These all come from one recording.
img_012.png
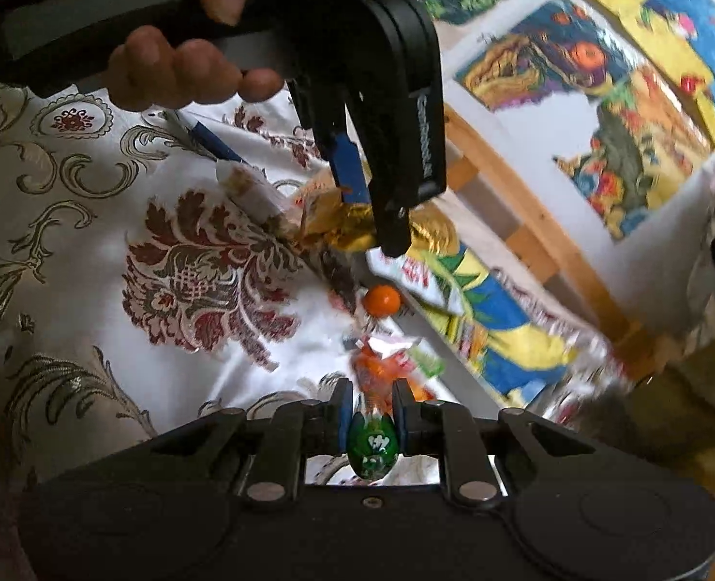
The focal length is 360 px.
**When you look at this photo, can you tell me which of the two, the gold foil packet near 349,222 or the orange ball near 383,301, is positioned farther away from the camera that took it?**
The orange ball.

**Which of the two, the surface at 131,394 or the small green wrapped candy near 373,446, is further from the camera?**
The surface at 131,394.

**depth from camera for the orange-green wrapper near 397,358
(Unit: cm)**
29.0 centimetres.

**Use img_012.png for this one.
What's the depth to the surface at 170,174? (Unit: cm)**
27.9 centimetres.

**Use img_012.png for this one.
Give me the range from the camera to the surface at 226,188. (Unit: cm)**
30.9 centimetres.

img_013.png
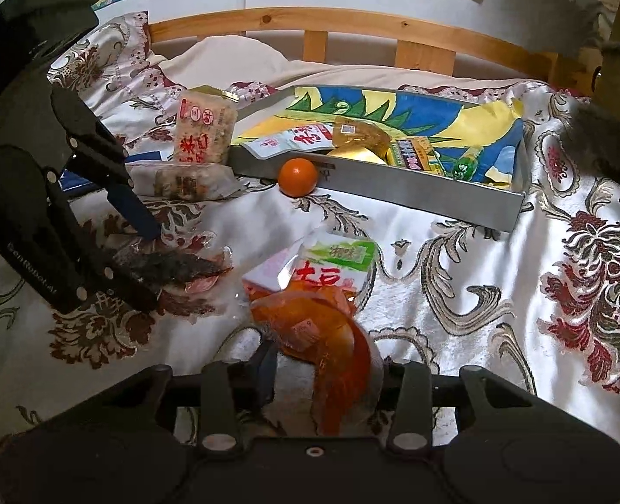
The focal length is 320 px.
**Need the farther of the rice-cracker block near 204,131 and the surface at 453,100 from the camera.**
The surface at 453,100.

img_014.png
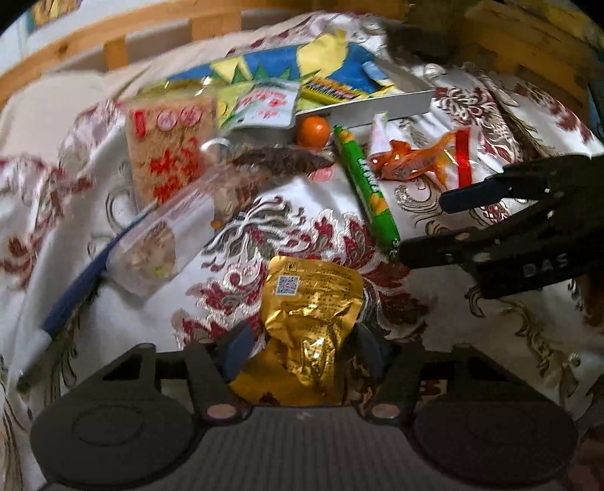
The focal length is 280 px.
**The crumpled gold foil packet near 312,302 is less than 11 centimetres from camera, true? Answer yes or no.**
No.

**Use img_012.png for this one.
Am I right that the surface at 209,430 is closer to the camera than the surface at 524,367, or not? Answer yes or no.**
Yes.

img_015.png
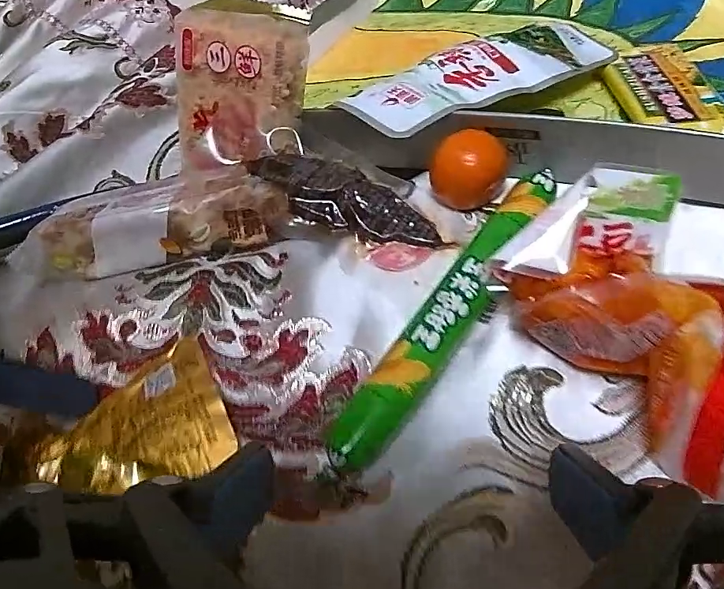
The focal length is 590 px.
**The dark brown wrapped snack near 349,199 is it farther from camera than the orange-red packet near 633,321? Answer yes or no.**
Yes.

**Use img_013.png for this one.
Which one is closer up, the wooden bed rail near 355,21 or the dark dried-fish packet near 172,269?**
The dark dried-fish packet.

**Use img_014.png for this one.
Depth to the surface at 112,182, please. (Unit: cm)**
22.7 centimetres.

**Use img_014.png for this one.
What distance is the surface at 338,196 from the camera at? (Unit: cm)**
21.4 centimetres.

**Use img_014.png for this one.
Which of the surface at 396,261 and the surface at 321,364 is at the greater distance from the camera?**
The surface at 396,261.

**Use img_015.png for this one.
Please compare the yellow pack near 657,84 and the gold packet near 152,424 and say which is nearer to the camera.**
The gold packet.

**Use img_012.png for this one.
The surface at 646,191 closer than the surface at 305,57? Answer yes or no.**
No.

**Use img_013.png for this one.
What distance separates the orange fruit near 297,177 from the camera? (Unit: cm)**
25.8 centimetres.

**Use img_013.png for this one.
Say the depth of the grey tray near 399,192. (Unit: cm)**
25.0 centimetres.

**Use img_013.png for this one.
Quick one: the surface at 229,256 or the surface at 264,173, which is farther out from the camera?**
The surface at 264,173.

